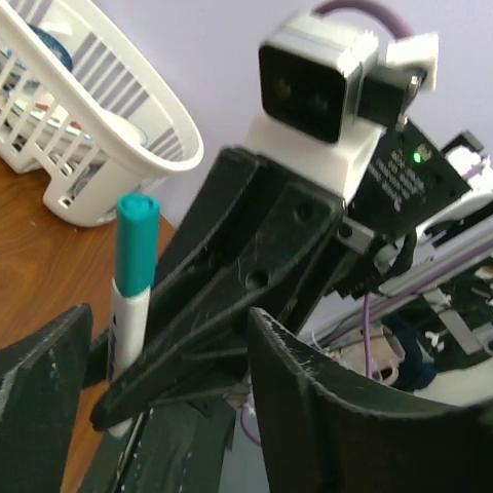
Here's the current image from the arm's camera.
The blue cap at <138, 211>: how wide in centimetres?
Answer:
Approx. 1.1 centimeters
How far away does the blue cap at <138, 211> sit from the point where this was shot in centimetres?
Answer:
Approx. 10.5 centimeters
